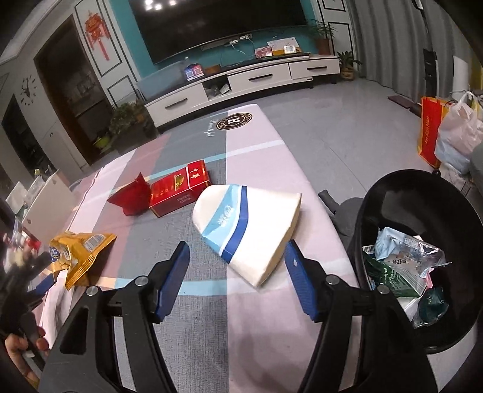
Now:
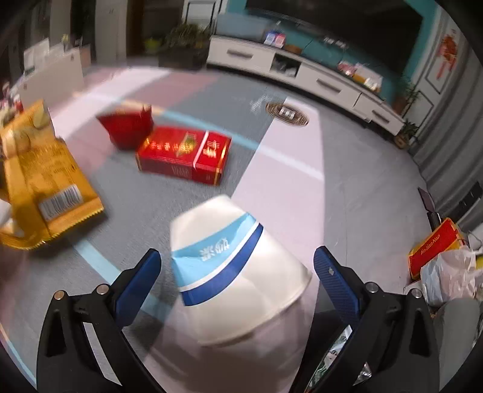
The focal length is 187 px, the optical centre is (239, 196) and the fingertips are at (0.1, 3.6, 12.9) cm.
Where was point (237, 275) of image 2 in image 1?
[247, 220]
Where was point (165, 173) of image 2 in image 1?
[176, 208]
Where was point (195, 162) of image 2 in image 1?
[189, 186]
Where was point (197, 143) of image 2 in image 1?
[184, 176]
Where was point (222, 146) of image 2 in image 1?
[200, 166]
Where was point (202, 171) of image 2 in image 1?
[197, 188]
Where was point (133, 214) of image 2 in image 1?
[169, 242]
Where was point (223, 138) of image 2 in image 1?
[197, 162]
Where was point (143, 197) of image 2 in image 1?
[170, 229]
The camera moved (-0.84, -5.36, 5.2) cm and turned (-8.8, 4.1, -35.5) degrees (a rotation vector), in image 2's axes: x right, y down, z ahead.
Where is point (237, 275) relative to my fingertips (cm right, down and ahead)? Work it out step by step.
In image 1: (247, 220)
Lens distortion: small
Corrected for the turn = (247, 220) rotated by (8.8, -4.1, 35.5) degrees = (228, 189)
Disparity in y = 189 − 275 = -86 px
Pixels from centre = 189 − 196 = -7 px
Depth = (focal length × move down − pixels from centre × move ahead) ÷ disparity = (187 × (-5.36) − (-7) × 5.2) ÷ (-86) = (-1002.32 − (-36.4)) ÷ (-86) = -965.92 ÷ (-86) = 11.2 cm
Right of the camera ≈ -0.1 cm
Down from the camera ≈ 5.1 cm
Offset = (right, down, depth) − fingertips = (-0.1, 5.1, 11.2) − (0.1, 3.6, 12.9) = (-0.2, 1.5, -1.7) cm
Would the fingertips close on that exact spot? yes
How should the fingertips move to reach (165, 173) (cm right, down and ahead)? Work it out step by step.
In image 1: (176, 208)
Lens distortion: small
Corrected for the turn = (176, 208) rotated by (8.8, -4.1, 35.5) degrees = (174, 136)
Disparity in y = 136 − 173 = -37 px
Pixels from centre = 136 − 196 = -60 px
Depth = (focal length × move down − pixels from centre × move ahead) ÷ disparity = (187 × (-5.36) − (-60) × 5.2) ÷ (-37) = (-1002.32 − (-312)) ÷ (-37) = -690.32 ÷ (-37) = 18.7 cm
Right of the camera ≈ -7.9 cm
Down from the camera ≈ -2.4 cm
Offset = (right, down, depth) − fingertips = (-7.9, -2.4, 18.7) − (0.1, 3.6, 12.9) = (-8.0, -6.0, 5.8) cm
Would the fingertips close on that exact spot? no
